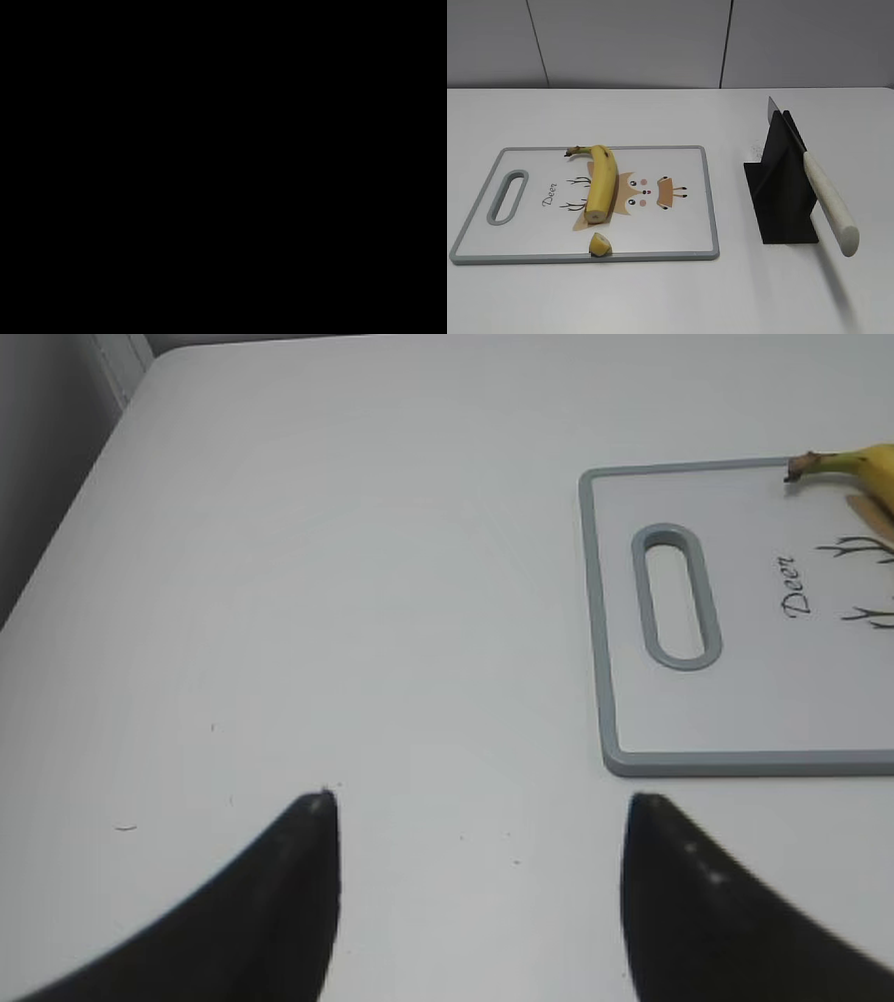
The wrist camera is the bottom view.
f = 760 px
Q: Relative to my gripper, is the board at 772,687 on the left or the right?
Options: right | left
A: right
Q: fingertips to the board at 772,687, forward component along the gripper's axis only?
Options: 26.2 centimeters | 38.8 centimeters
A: 26.2 centimeters
